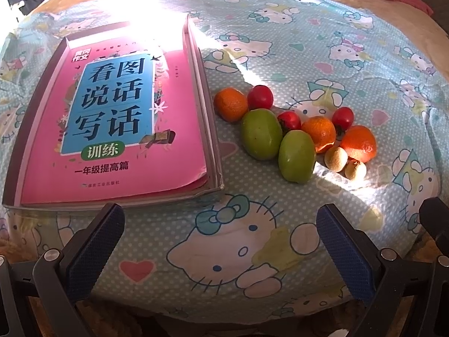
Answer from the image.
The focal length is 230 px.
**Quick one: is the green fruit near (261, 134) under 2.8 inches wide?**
yep

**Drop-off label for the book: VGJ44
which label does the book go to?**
The book goes to VGJ44.

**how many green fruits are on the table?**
There are two green fruits.

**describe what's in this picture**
A pink book with Chinese text on its cover lies next to a small group of colorful fruits and nuts on a Hello Kitty tablecloth, with dark gripper fingers at the bottom edge.

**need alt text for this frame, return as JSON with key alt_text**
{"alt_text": "Pink Chinese workbook beside assorted fruit on a light blue cartoon cat tablecloth, seen from a robot gripper"}

